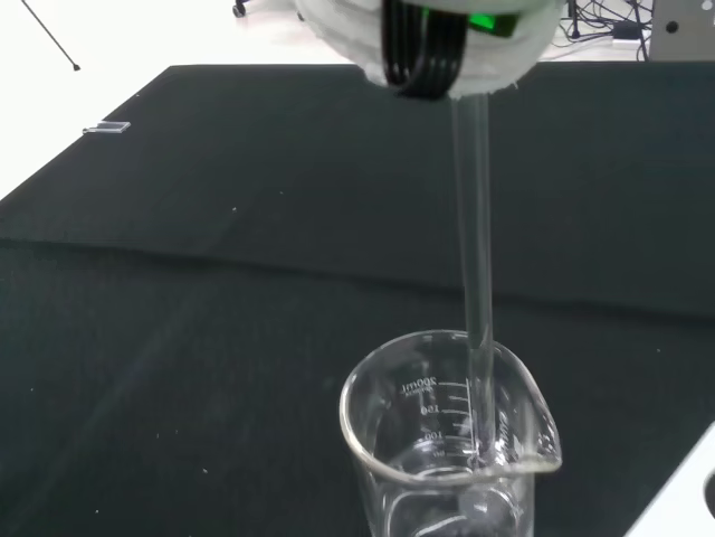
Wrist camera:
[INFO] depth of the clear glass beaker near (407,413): 27 cm
